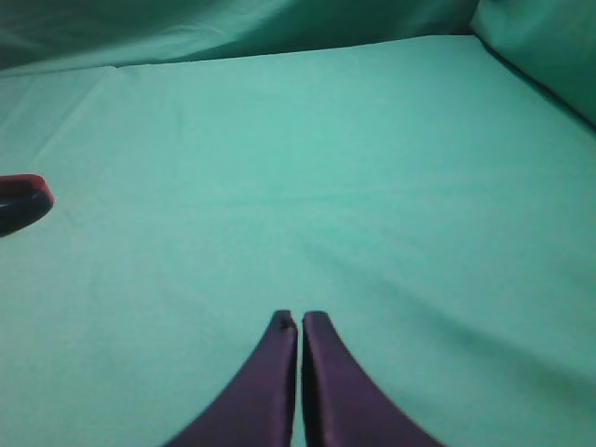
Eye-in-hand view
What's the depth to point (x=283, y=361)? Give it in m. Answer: 0.088m
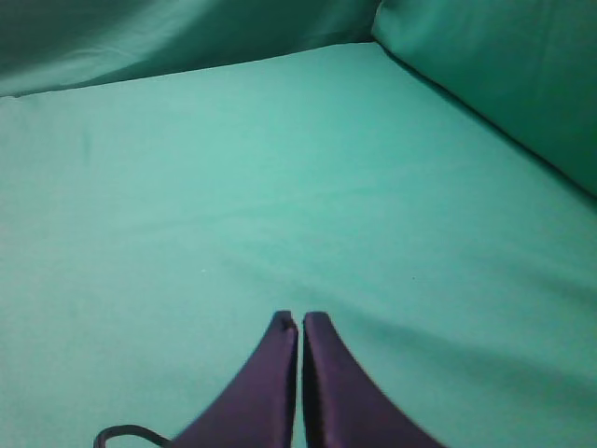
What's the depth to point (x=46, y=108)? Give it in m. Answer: 0.568m
